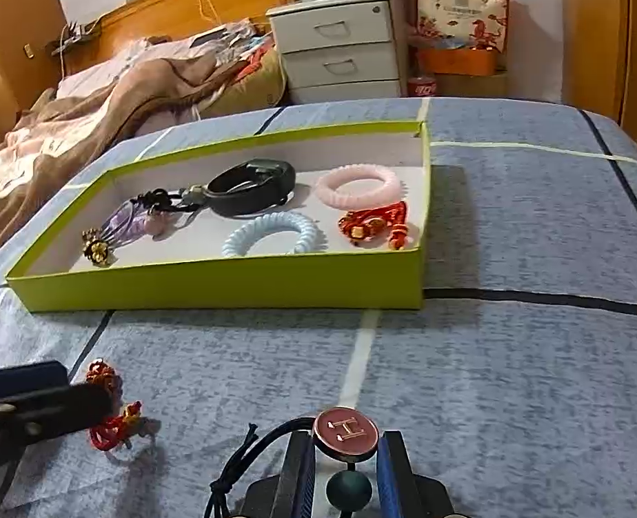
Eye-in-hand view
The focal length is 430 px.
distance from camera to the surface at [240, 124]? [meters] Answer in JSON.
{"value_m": 0.443}

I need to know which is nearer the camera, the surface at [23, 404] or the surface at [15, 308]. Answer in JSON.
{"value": "surface at [23, 404]"}

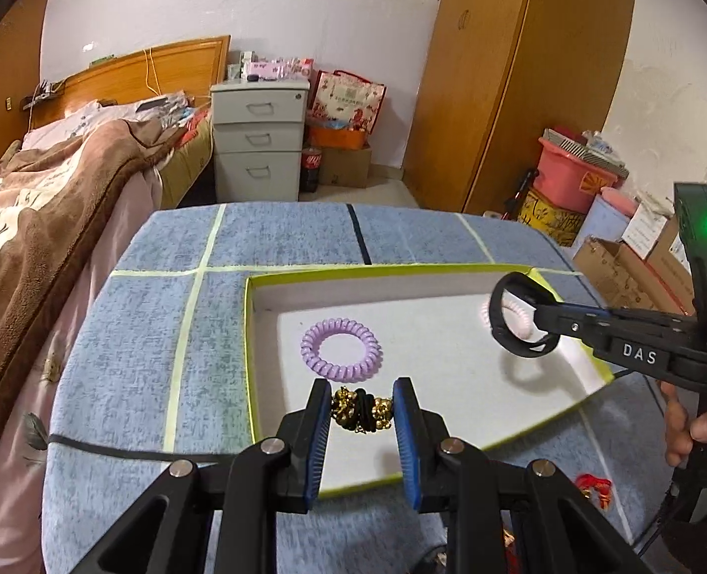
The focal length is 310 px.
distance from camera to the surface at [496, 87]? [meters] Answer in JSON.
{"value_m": 0.790}

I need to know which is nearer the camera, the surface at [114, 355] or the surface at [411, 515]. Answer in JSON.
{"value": "surface at [411, 515]"}

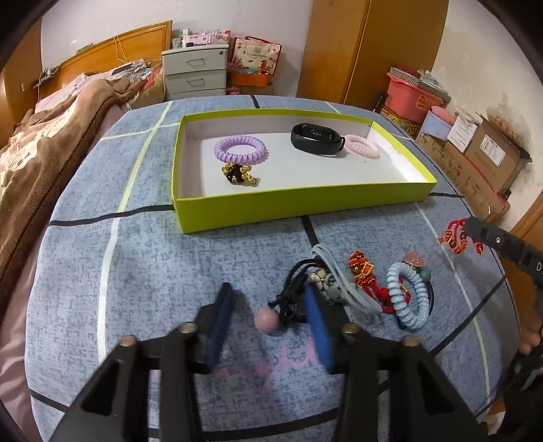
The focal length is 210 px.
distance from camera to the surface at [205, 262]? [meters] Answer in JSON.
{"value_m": 0.133}

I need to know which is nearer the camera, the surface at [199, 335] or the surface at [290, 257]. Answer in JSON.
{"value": "surface at [199, 335]"}

